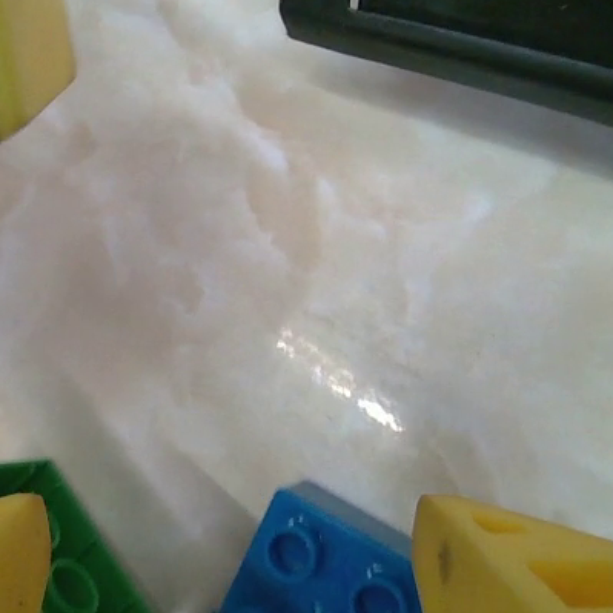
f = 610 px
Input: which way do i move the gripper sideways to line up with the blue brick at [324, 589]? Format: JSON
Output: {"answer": "right"}
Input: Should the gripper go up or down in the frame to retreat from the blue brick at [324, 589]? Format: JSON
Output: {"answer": "up"}
